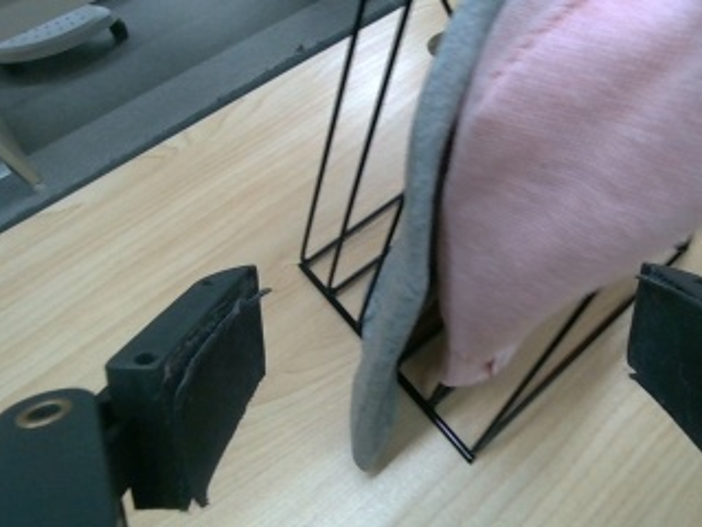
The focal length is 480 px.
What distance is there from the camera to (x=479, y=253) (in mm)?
153

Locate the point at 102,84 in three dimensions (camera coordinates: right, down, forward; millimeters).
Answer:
(-742, -536, 1495)

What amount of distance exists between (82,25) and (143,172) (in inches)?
56.42

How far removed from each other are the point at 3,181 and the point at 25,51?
49.5 cm

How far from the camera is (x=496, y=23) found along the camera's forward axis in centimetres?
12.8

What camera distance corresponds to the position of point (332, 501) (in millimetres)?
239

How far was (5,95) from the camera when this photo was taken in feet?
5.015

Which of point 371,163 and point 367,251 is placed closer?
point 367,251

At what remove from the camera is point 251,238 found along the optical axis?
338 millimetres

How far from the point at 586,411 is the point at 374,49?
0.353 metres

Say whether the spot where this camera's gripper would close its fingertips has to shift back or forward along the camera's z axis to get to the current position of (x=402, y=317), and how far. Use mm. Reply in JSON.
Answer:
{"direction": "forward", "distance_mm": 62}

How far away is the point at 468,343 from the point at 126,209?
29.3 cm

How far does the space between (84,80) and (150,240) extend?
56.89 inches

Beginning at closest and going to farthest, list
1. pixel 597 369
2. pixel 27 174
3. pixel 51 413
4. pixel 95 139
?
pixel 51 413 → pixel 597 369 → pixel 27 174 → pixel 95 139

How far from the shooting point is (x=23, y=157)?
129.8cm

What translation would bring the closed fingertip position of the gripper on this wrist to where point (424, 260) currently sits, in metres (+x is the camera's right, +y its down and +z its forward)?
(0.005, -0.009, 0.048)

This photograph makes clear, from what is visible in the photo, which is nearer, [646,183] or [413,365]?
[646,183]

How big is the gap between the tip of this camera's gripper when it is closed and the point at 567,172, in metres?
0.052

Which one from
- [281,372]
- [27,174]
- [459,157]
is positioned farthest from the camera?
[27,174]

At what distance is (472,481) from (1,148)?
1362mm

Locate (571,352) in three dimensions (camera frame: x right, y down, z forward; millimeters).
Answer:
(124, 50, 257)

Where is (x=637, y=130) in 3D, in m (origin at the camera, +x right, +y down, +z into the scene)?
(0.069, -0.032, 0.109)

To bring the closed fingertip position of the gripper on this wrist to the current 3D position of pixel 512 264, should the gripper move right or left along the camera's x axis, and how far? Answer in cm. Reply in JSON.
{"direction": "right", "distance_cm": 3.1}

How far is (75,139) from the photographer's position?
137.5 centimetres

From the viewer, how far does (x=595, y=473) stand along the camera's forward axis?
0.733 ft

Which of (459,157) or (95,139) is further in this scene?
(95,139)

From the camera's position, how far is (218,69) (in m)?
1.457
